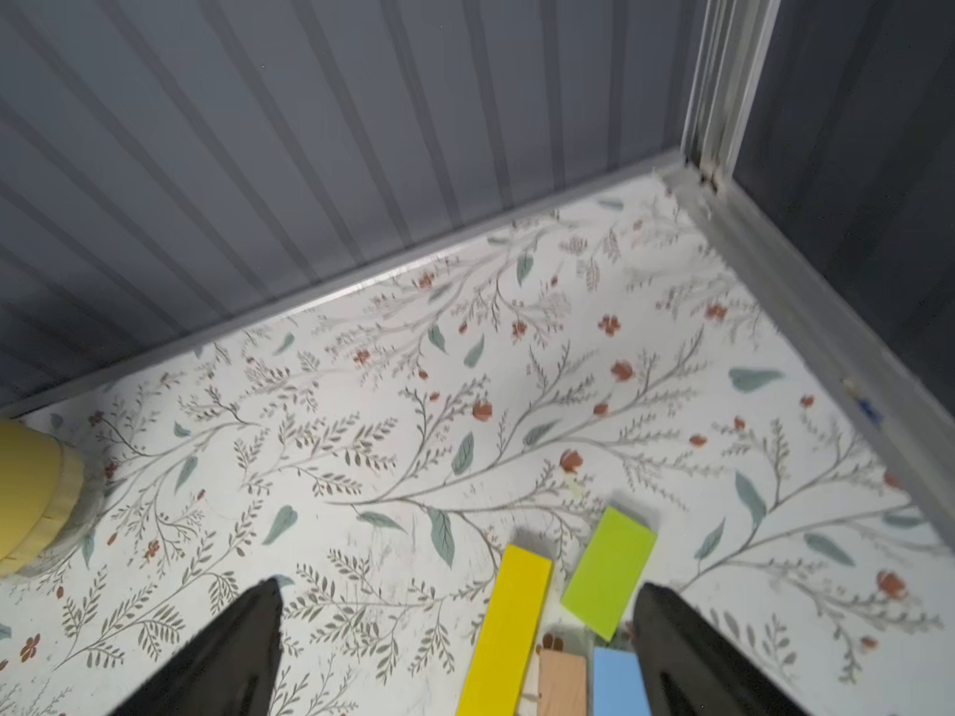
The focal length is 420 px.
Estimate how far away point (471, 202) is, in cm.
43.6
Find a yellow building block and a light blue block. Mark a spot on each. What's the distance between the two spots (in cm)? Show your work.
Yellow building block: pixel (491, 691), depth: about 22.6 cm
Light blue block: pixel (621, 714), depth: about 20.6 cm
Offset across the image: about 6.2 cm
Depth offset = 22.6 - 20.6 = 2.0 cm
Distance = sqrt(offset across the image^2 + depth offset^2) = sqrt(6.2^2 + 2.0^2) = 6.5 cm
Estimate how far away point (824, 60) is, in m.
0.29
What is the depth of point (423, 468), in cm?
31.3
